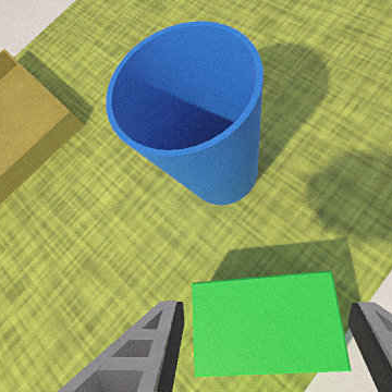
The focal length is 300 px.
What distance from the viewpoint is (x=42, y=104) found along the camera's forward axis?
0.316 metres

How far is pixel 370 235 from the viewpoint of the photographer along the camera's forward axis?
0.627ft

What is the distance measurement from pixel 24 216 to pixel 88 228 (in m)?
0.066

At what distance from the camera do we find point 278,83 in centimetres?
25.2

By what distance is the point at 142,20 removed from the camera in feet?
1.066

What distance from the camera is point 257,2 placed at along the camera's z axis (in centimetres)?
29.0

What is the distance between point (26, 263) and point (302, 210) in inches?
8.80

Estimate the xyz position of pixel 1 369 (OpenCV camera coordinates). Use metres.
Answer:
(-0.140, 0.126, 0.234)

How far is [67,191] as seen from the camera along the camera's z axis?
274 millimetres

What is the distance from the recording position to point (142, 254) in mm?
233

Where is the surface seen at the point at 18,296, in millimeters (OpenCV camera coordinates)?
(-139, 79, 251)

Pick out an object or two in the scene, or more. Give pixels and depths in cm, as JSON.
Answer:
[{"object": "cup", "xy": [193, 107], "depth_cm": 20.5}, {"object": "block", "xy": [268, 326], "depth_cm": 15.8}]

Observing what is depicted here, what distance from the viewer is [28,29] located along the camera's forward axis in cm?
37.2
